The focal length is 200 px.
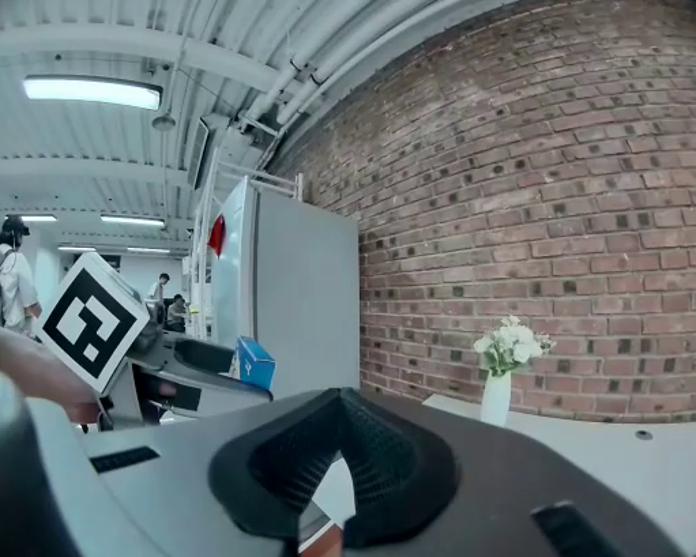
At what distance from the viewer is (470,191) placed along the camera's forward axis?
67.8 cm

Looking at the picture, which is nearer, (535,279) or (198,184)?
(535,279)

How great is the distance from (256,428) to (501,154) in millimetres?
932

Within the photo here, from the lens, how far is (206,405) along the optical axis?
0.118 metres

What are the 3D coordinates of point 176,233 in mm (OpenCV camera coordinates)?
(-3178, -883, 3155)

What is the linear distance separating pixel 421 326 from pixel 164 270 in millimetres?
4570

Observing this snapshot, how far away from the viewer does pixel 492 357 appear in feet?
1.379

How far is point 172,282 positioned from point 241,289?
14.544 feet

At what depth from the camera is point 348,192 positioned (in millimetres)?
1159

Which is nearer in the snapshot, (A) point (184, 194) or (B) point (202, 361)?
(B) point (202, 361)

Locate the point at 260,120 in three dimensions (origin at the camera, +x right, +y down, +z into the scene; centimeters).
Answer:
(-72.6, -135.5, 145.4)

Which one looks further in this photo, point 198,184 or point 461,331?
point 198,184

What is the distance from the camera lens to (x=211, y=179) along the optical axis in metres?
0.983

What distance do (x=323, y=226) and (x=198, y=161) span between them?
214.8 centimetres

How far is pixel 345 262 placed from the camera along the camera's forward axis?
0.913 meters

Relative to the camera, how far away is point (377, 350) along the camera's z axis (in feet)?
3.095

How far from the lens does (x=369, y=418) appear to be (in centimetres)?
7.6

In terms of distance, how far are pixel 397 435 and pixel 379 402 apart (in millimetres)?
25

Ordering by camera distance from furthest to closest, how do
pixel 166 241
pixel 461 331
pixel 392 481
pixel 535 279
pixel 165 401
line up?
1. pixel 166 241
2. pixel 461 331
3. pixel 535 279
4. pixel 165 401
5. pixel 392 481

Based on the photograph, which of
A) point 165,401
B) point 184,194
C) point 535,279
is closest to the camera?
point 165,401

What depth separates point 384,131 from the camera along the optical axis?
980mm

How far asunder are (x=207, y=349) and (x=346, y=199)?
1.116 meters

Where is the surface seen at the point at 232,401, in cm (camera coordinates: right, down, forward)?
(-8.9, 9.3, 13.0)
